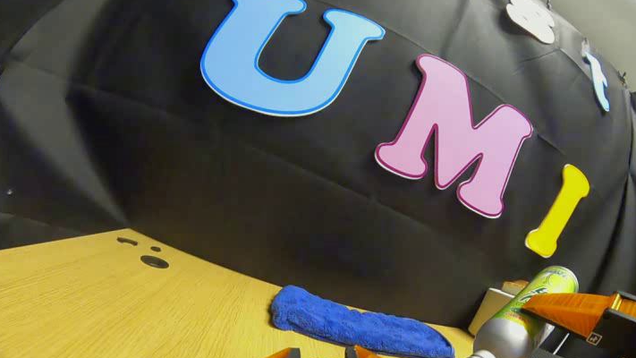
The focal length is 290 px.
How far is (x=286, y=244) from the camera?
539 millimetres

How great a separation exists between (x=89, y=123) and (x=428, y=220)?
0.77 metres

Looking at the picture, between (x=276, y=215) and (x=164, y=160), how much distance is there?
0.26 m

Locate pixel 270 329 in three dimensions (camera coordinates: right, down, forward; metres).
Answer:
(-0.067, 0.230, 0.335)

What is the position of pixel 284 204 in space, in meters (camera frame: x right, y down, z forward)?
(-0.063, 0.054, 0.536)

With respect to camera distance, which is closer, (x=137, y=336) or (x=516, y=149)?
(x=137, y=336)

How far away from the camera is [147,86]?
47.8cm

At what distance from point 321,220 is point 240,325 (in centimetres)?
28.0

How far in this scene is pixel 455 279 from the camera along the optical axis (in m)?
0.58

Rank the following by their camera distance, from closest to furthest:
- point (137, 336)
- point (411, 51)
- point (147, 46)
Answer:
point (137, 336) < point (147, 46) < point (411, 51)

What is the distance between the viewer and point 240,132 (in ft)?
1.70

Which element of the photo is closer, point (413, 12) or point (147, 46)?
point (147, 46)

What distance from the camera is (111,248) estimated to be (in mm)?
400

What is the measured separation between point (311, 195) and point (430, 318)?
1.460 feet

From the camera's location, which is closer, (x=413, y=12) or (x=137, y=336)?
(x=137, y=336)

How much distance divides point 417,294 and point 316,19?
28.36 inches

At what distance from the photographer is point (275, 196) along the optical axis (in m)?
0.53

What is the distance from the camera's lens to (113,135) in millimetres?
476

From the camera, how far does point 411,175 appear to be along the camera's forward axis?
55.4 centimetres

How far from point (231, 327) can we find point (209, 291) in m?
0.11

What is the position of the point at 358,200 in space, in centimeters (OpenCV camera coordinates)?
(7.8, 4.5, 54.8)

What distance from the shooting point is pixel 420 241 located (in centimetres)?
56.4

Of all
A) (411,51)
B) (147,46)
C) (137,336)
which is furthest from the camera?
(411,51)
